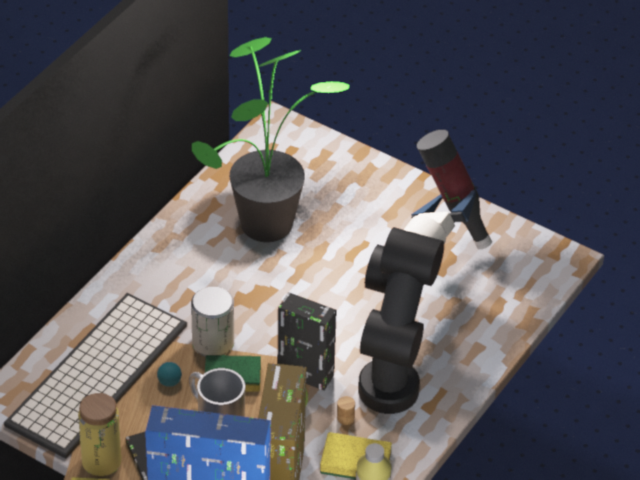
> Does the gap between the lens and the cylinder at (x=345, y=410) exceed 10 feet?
Yes
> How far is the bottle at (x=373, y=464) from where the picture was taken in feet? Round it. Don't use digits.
Twelve feet
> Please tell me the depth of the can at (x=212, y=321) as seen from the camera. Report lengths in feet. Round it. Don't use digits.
Thirteen feet
